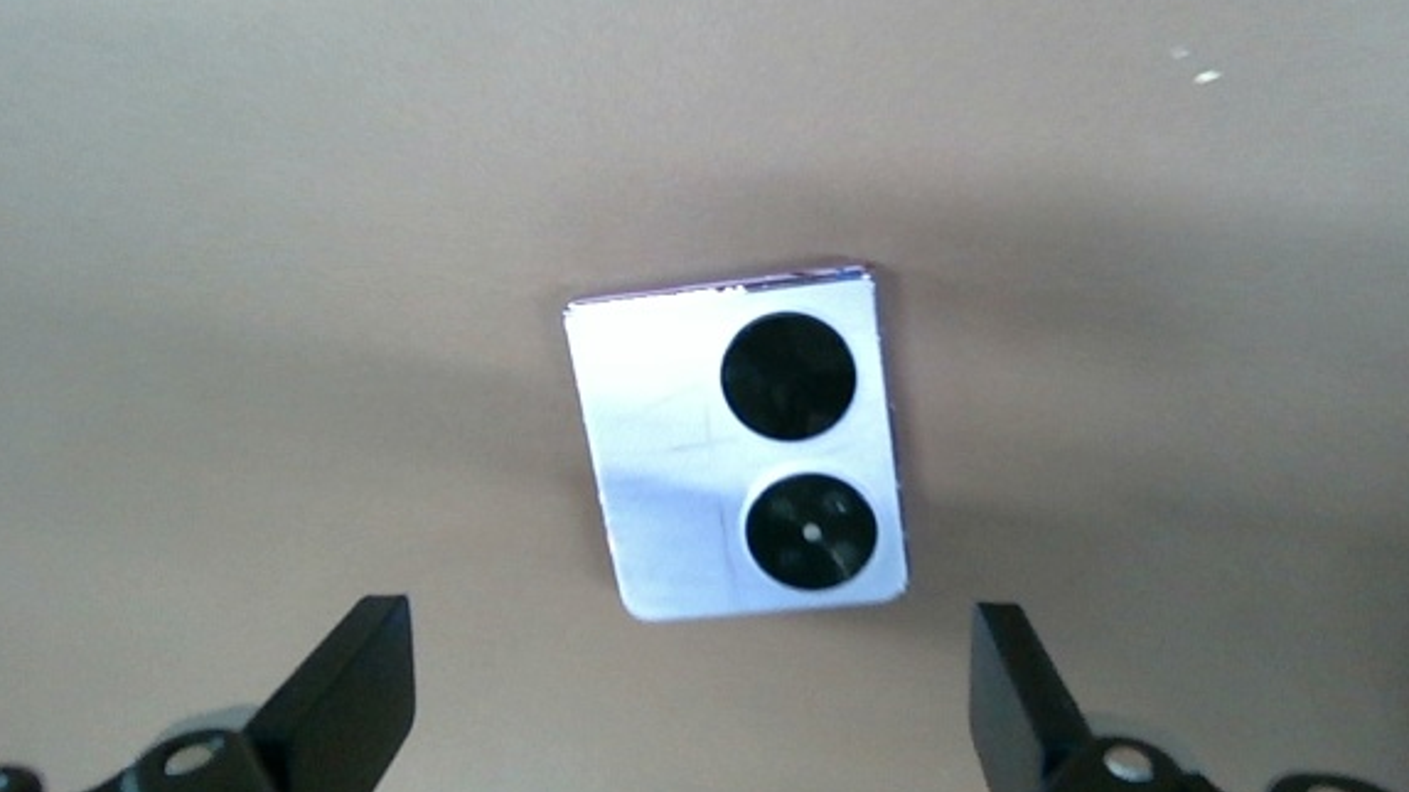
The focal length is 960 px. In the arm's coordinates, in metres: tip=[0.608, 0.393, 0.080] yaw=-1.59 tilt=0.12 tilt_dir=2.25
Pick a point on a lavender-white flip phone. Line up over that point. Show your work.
Lavender-white flip phone: at (736, 441)
Spot straight below the gripper: (743, 465)
Gap right in the image ≈ -0.001 m
Gap up in the image ≈ 0.006 m
Image right, in the arm's axes = (cos(yaw), sin(yaw)) = (cos(-1.59), sin(-1.59)) = (-0.019, -1.000)
Image up, in the arm's axes = (-sin(yaw), cos(yaw)) = (1.000, -0.019)
Move = gap right × image right + gap up × image up = -0.001 × (-0.019, -1.000) + 0.006 × (1.000, -0.019) = (0.006, 0.001) m
Goal = tip + move = (0.608, 0.393) + (0.006, 0.001) = (0.614, 0.394) m
Length of the move = √(0.006² + 0.001²) = 0.006 m
Lined up to begin with (within 0.02 m)? 0.006 < 0.02, so yes
